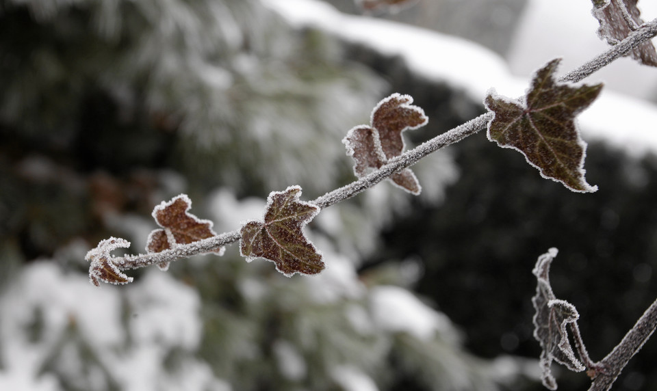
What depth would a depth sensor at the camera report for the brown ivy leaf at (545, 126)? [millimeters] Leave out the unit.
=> 220
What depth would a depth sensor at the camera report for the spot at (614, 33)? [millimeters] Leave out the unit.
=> 251
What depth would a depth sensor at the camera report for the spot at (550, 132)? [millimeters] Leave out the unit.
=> 220
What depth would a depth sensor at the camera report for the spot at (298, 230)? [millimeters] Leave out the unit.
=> 230
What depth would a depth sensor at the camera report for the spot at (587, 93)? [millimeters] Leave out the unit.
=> 204
